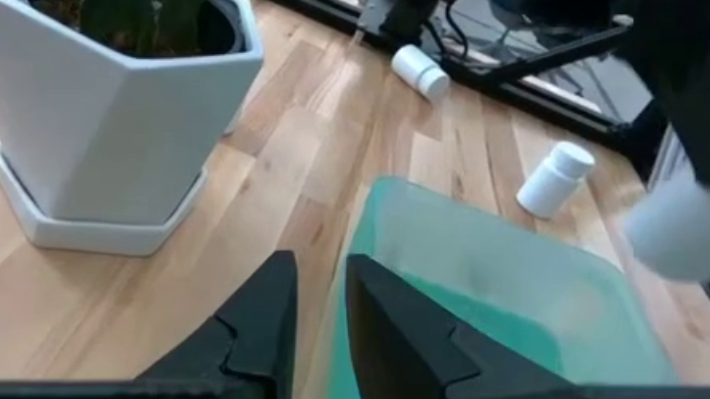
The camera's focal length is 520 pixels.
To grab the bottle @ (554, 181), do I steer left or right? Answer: Right.
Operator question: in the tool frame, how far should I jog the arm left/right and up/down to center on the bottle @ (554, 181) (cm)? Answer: 24.5 cm to the right, then 9.9 cm down.
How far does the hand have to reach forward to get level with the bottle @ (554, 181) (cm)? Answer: 35.9 cm.
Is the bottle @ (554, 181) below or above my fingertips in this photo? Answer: Above.
